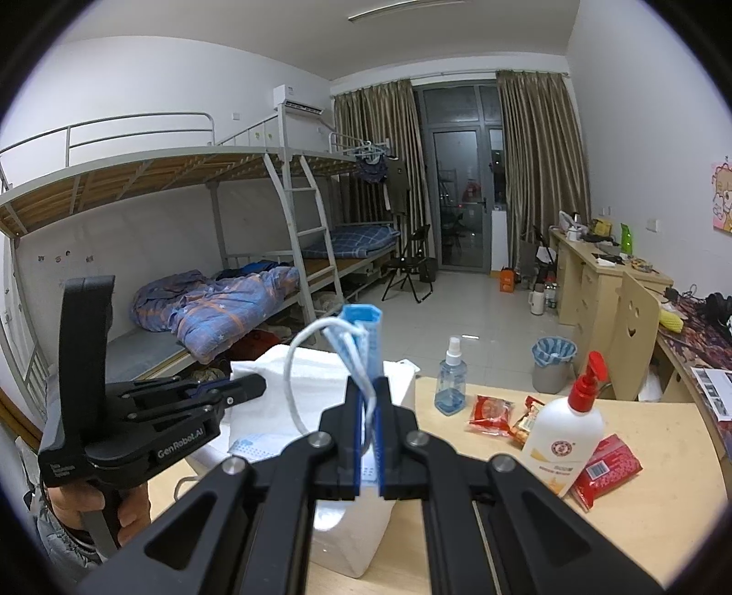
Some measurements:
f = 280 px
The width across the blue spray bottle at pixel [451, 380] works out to 43 millimetres.
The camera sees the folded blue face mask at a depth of 103 millimetres.
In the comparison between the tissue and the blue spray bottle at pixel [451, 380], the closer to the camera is the tissue.
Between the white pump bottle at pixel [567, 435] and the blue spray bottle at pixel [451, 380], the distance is 208 millimetres.
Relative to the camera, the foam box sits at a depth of 146 millimetres.
